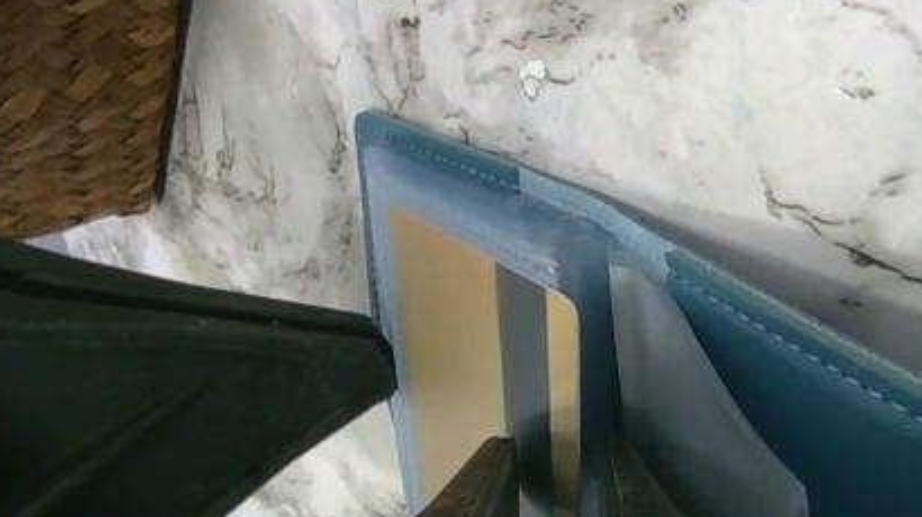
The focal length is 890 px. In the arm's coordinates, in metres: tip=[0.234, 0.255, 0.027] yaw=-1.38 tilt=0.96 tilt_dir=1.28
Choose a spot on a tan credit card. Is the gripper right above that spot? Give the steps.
Tan credit card: at (489, 338)
Where the gripper would land: (556, 454)
Gap right in the picture ≈ -0.017 m
Gap up in the picture ≈ 0.016 m
Picture right, in the arm's axes = (cos(yaw), sin(yaw)) = (cos(-1.38), sin(-1.38)) = (0.190, -0.982)
Picture up, in the arm's axes = (-sin(yaw), cos(yaw)) = (0.982, 0.190)
Move = gap right × picture right + gap up × picture up = -0.017 × (0.190, -0.982) + 0.016 × (0.982, 0.190) = (0.012, 0.020) m
New position = tip + move = (0.234, 0.255) + (0.012, 0.020) = (0.246, 0.275) m
Distance to move = √(0.012² + 0.020²) = 0.023 m
Lined up (within 0.02 m)? 0.023 ≥ 0.02, so no
